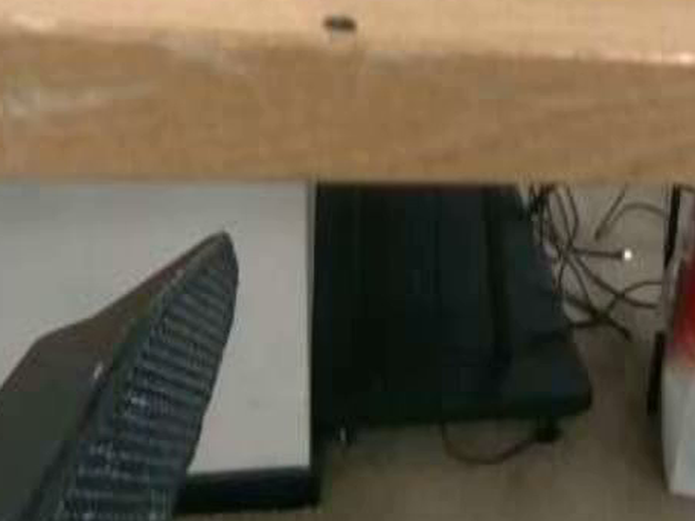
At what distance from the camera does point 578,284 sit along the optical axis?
57.51 inches

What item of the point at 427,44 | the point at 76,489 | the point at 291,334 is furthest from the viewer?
the point at 291,334

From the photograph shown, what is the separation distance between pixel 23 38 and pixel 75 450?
6.8 cm

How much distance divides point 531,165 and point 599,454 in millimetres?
1108

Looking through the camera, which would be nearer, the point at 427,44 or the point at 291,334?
the point at 427,44

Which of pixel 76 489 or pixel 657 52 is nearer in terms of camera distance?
pixel 76 489

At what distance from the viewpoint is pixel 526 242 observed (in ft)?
4.756

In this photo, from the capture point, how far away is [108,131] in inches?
5.40

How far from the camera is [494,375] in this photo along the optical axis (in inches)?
46.61

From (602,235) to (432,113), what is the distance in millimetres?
1551

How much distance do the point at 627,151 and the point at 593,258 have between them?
4.788 ft

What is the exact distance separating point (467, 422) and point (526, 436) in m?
0.108

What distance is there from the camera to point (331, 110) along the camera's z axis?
0.135 m

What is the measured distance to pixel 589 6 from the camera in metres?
0.151

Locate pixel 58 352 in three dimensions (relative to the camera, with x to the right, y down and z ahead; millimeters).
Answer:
(-34, 8, 98)

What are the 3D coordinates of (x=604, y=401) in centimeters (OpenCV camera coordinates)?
(44.2, 18.3, 123.9)

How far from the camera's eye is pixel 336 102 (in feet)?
0.443

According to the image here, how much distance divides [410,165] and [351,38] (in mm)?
21

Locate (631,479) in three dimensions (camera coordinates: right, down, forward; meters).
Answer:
(0.442, 0.257, 1.120)

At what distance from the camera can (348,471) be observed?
1.144 meters

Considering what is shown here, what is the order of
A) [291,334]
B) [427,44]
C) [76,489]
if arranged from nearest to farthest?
1. [76,489]
2. [427,44]
3. [291,334]

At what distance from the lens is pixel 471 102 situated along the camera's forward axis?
0.135 meters

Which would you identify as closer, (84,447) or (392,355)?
(84,447)
